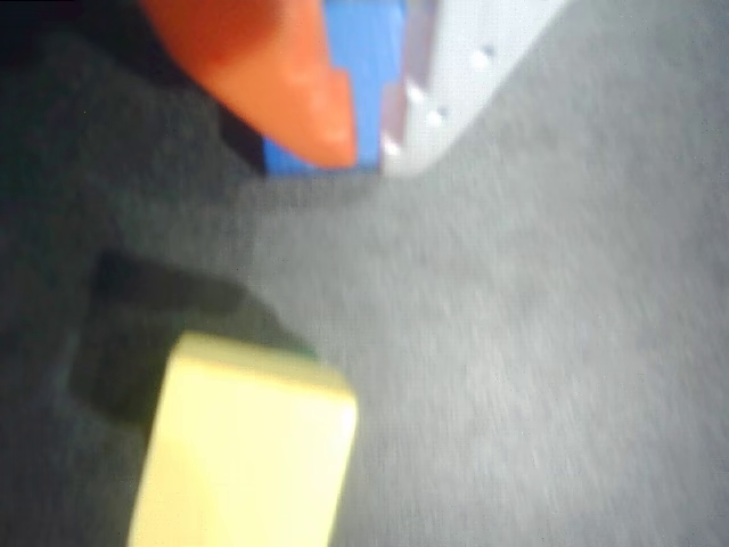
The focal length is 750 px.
What is the depth value of the yellow cube at (245, 457)?
=> 0.083 meters.
From this vantage point, how far off is the spot at (177, 139)?
=> 0.118 meters.
Let me know the depth of the spot at (81, 302).
=> 0.115 meters.
Along the viewing direction, how far away is the spot at (451, 525)?
=> 0.116 meters.
In this picture, how far from the camera is the spot at (375, 211)?
=> 0.118 meters.
What's the range from the camera to the spot at (514, 507)?
=> 0.117 meters.
i need the depth for the spot at (522, 400)
=> 0.118 meters.
Camera distance of the spot at (680, 299)?
=> 0.119 meters.
